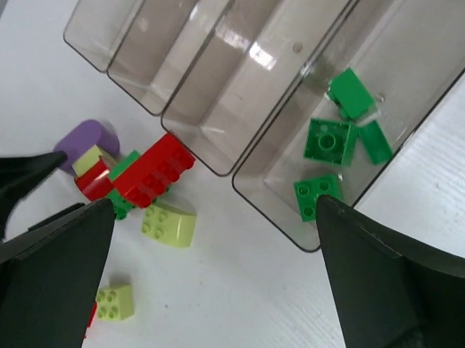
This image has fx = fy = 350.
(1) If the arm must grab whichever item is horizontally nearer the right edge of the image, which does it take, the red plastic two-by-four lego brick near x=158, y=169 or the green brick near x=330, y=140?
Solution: the green brick
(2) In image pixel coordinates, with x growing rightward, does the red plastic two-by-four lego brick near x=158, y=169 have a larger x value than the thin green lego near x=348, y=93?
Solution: no
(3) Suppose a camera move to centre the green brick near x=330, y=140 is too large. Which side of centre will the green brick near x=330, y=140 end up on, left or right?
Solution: left
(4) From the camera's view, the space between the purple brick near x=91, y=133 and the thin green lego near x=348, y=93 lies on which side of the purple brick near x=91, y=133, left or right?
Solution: right
